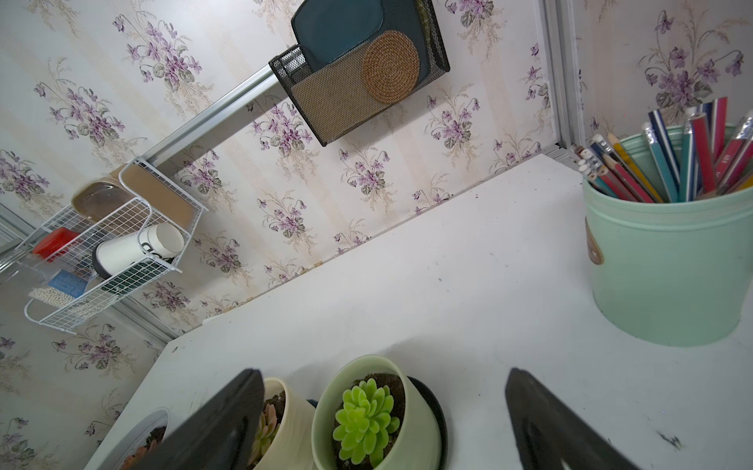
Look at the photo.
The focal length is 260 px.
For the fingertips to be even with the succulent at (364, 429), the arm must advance 7.0 centimetres.
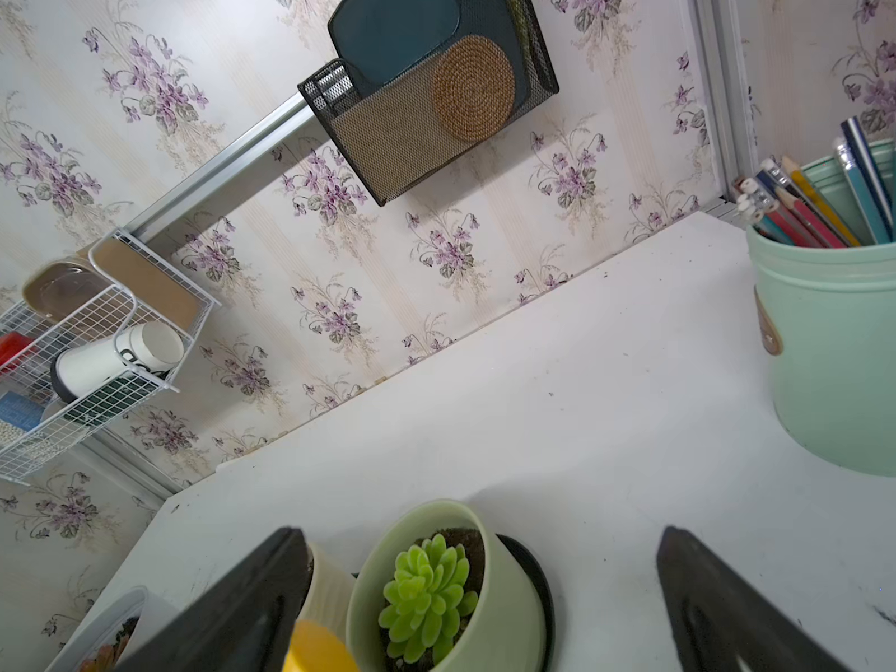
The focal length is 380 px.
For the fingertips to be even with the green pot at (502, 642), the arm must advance 5.3 centimetres.
